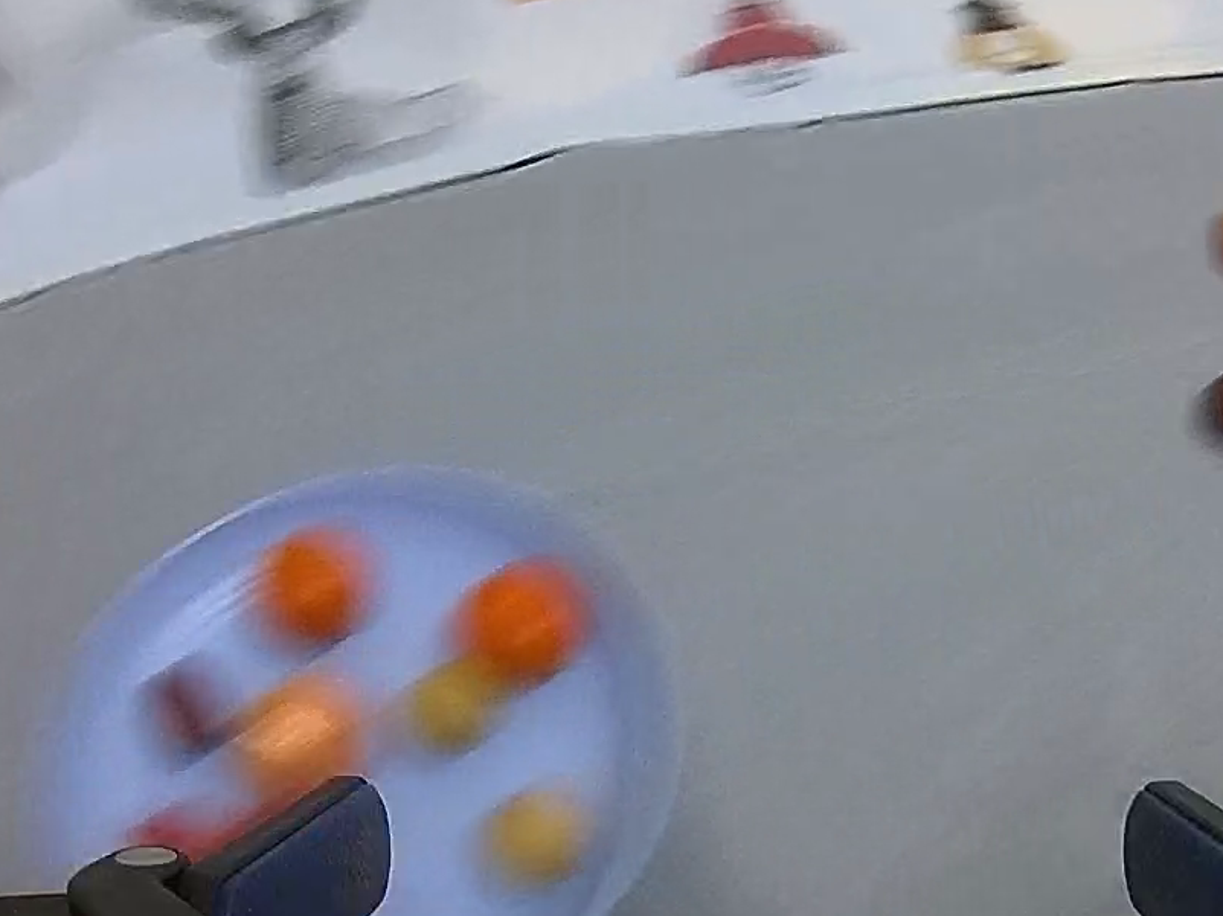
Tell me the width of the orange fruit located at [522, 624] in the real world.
3.9 cm
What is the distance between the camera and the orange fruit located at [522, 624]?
33.9 cm
